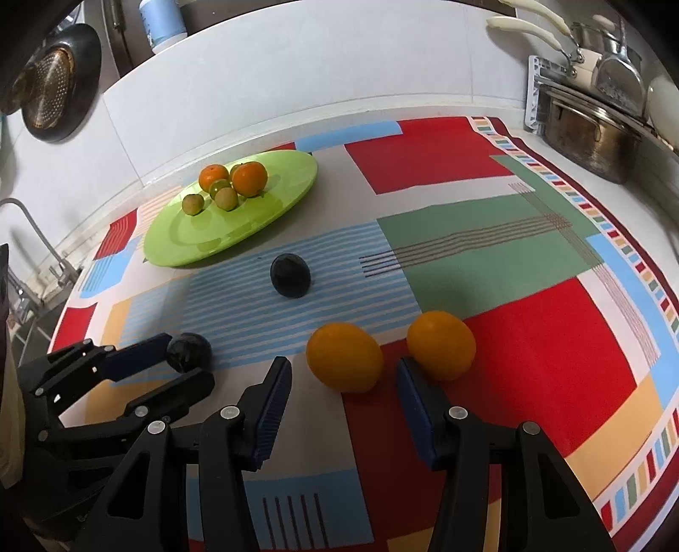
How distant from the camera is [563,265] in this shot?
14.7 cm

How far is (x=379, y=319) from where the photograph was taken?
0.148 metres

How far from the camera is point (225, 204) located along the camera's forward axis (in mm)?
243

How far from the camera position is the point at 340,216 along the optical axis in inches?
8.55

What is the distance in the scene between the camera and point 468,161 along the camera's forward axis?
257 mm

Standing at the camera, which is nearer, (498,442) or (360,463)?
(498,442)

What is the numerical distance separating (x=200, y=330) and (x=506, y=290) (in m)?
0.209

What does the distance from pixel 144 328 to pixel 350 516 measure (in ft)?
0.680

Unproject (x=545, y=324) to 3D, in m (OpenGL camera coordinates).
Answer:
(0.124, -0.019, -0.124)

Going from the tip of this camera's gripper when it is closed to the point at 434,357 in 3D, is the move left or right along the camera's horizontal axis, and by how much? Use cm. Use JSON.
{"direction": "right", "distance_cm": 3.8}

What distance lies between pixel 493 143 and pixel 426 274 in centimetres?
29.4

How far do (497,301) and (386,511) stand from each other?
0.430 feet

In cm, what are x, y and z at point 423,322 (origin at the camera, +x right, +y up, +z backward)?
(3.6, -1.4, -11.5)

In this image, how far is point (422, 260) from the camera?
6.74 inches

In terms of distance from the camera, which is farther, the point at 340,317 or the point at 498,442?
the point at 340,317

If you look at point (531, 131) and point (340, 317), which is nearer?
point (340, 317)

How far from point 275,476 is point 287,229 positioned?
185 millimetres

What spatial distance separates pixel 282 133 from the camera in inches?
12.61

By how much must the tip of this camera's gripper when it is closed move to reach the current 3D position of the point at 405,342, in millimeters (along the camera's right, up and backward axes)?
(33, 9, -7)

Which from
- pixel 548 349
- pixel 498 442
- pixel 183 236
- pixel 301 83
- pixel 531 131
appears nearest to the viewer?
pixel 498 442

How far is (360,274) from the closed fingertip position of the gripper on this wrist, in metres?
0.066

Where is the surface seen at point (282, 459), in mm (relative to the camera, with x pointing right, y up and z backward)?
(-29, -81, -106)

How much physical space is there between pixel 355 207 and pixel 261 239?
0.086 metres

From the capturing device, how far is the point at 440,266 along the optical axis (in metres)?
0.165

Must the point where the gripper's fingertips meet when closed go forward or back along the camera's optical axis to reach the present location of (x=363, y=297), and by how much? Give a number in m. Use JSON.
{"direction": "forward", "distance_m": 0.031}

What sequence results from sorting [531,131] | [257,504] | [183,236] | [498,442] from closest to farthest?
[498,442]
[257,504]
[183,236]
[531,131]

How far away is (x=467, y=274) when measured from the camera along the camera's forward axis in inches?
6.21
